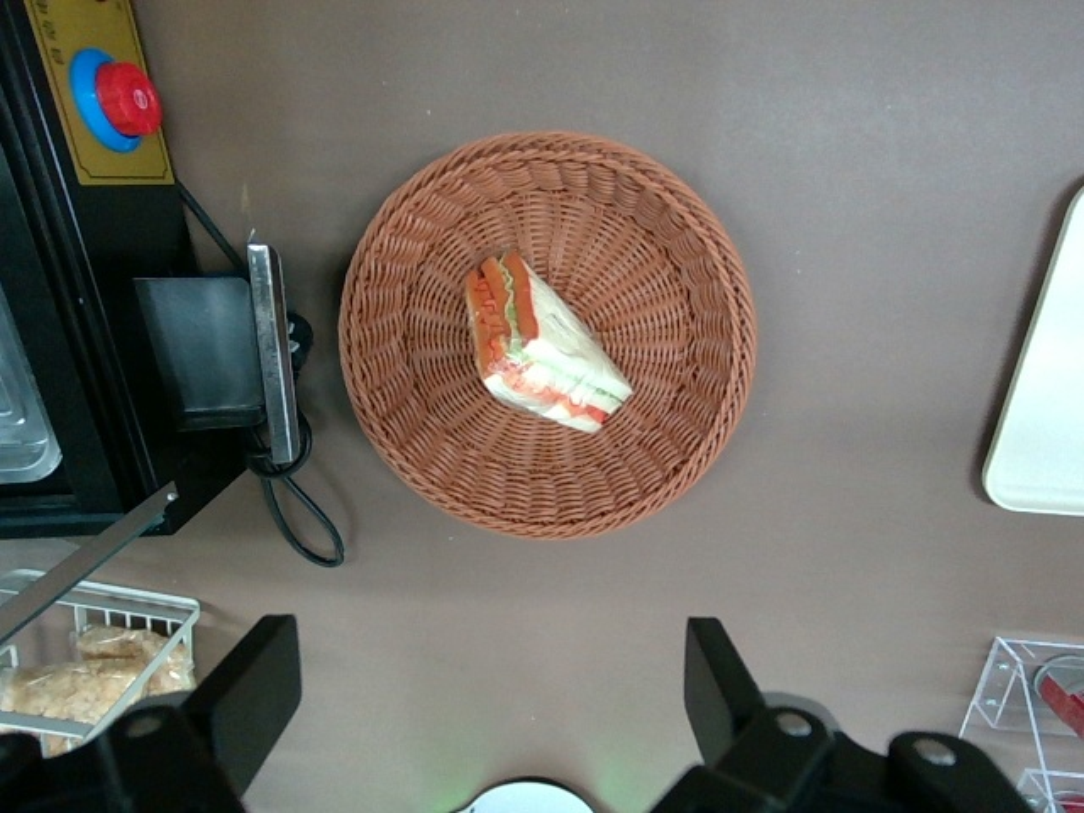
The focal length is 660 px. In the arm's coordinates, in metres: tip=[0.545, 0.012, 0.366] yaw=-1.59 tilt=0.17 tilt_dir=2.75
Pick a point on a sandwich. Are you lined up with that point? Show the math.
Sandwich: pixel (537, 349)
Going straight down, the gripper lands at: (548, 373)
Error right in the image ≈ -0.006 m
Error up in the image ≈ 0.017 m
Image right, in the arm's axes = (cos(yaw), sin(yaw)) = (cos(-1.59), sin(-1.59)) = (-0.019, -1.000)
Image up, in the arm's axes = (-sin(yaw), cos(yaw)) = (1.000, -0.019)
Move = error right × image right + error up × image up = -0.006 × (-0.019, -1.000) + 0.017 × (1.000, -0.019) = (0.017, 0.006) m
Target = tip + move = (0.545, 0.012) + (0.017, 0.006) = (0.562, 0.018) m
Length of the move = √(0.017² + 0.006²) = 0.018 m
Lined up (within 0.02 m)? 0.018 < 0.02, so yes
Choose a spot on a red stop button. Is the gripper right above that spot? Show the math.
Red stop button: pixel (116, 97)
Going straight down, the gripper lands at: (548, 373)
Error right in the image ≈ -0.257 m
Error up in the image ≈ 0.160 m
Image right, in the arm's axes = (cos(yaw), sin(yaw)) = (cos(-1.59), sin(-1.59)) = (-0.019, -1.000)
Image up, in the arm's axes = (-sin(yaw), cos(yaw)) = (1.000, -0.019)
Move = error right × image right + error up × image up = -0.257 × (-0.019, -1.000) + 0.160 × (1.000, -0.019) = (0.165, 0.254) m
Target = tip + move = (0.545, 0.012) + (0.165, 0.254) = (0.710, 0.266) m
Length of the move = √(0.165² + 0.254²) = 0.303 m
Lined up (within 0.02 m)? 0.303 ≥ 0.02, so no
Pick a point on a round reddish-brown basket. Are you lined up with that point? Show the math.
Round reddish-brown basket: pixel (676, 441)
Going straight down, the gripper lands at: (548, 373)
Error right in the image ≈ 0.092 m
Error up in the image ≈ -0.076 m
Image right, in the arm's axes = (cos(yaw), sin(yaw)) = (cos(-1.59), sin(-1.59)) = (-0.019, -1.000)
Image up, in the arm's axes = (-sin(yaw), cos(yaw)) = (1.000, -0.019)
Move = error right × image right + error up × image up = 0.092 × (-0.019, -1.000) + (-0.076) × (1.000, -0.019) = (-0.078, -0.091) m
Target = tip + move = (0.545, 0.012) + (-0.078, -0.091) = (0.467, -0.079) m
Length of the move = √((-0.078)² + (-0.091)²) = 0.120 m
Lined up (within 0.02 m)? 0.120 ≥ 0.02, so no
